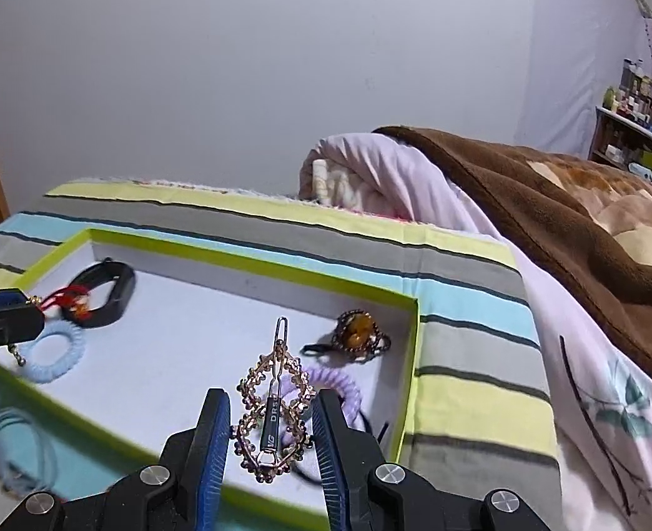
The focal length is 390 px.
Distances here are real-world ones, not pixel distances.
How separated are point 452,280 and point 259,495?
0.244 meters

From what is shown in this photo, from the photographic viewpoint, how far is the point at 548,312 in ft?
1.188

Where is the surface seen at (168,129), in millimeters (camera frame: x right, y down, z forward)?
(-507, -470, 1157)

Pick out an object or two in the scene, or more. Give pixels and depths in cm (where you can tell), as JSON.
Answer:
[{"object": "rose-gold openwork hair clip", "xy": [274, 417], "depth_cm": 11.8}, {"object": "striped cloth", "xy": [477, 386], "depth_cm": 22.4}, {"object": "light blue cord", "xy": [21, 448]}]

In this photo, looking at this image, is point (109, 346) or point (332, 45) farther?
point (332, 45)

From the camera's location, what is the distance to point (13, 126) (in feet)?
3.058

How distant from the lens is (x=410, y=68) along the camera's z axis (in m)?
1.293

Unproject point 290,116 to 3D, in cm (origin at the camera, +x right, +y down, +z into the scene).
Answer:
(-11.1, -52.3, 127.1)

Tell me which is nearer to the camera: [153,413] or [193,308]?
[153,413]

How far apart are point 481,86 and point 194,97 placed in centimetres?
114.1

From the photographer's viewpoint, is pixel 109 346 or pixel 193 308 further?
pixel 193 308

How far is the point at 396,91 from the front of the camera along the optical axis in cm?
133.0

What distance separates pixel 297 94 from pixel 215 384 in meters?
1.219

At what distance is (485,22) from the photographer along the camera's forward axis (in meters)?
1.254

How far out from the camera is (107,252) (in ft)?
0.962

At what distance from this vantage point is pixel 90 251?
295mm

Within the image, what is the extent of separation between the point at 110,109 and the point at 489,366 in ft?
4.207

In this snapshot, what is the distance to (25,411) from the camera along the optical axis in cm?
16.8
